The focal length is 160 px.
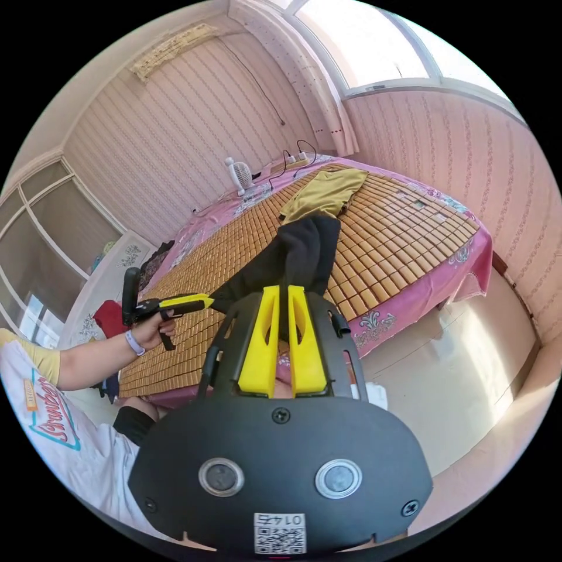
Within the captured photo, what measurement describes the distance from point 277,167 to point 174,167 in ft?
4.195

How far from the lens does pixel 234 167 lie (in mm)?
1054

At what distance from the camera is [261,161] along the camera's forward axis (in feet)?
5.455

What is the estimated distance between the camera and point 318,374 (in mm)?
62

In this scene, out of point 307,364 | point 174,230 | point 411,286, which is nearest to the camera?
point 307,364

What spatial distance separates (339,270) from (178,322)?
591 mm

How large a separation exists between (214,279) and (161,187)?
6.369 feet

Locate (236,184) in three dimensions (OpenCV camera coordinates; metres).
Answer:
(-0.349, -0.787, 1.109)

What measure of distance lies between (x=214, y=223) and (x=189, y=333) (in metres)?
0.855

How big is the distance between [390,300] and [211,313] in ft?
1.551

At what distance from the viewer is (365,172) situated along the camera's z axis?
1.542 ft

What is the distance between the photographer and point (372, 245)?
1.107 feet

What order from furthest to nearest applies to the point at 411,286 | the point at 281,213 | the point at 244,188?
1. the point at 244,188
2. the point at 281,213
3. the point at 411,286

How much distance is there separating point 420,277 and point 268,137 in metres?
2.138

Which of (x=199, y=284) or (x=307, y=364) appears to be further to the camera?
(x=199, y=284)

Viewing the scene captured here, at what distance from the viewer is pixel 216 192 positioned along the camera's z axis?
1.782 metres

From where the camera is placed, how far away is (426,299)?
0.275 meters

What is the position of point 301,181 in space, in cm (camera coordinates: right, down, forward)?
(10.4, -55.2, 77.1)

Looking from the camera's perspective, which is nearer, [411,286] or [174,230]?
[411,286]

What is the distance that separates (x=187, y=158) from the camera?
1372mm

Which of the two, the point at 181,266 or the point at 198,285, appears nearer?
the point at 198,285

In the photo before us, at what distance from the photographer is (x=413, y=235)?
0.294 metres

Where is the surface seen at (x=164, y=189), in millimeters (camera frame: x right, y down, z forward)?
(-1464, -1188, 1527)
